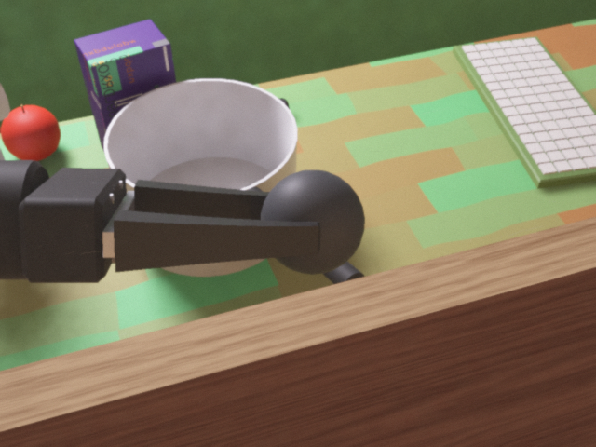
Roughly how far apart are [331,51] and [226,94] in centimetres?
63.0

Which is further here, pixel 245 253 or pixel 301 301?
pixel 245 253

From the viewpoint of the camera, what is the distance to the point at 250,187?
0.70 metres

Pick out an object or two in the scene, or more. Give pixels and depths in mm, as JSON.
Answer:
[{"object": "keyboard", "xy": [535, 108], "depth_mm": 951}]

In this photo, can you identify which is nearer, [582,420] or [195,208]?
[582,420]

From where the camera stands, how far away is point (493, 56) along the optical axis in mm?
1038

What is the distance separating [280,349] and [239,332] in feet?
0.04

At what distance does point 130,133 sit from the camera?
81.5 cm

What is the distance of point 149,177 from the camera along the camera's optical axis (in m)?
0.88

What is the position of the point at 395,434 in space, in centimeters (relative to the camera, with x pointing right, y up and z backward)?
(3.7, -7.9, -27.5)

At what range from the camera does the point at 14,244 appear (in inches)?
13.95

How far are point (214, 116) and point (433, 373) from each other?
0.65m

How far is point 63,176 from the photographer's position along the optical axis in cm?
39.1

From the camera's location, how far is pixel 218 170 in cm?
88.8

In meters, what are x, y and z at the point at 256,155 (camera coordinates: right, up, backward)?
(-0.050, 0.082, -0.887)

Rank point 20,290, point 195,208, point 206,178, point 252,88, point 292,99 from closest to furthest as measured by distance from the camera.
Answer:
point 195,208
point 20,290
point 252,88
point 206,178
point 292,99

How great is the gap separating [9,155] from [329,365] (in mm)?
794

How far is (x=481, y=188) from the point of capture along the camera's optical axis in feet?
2.85
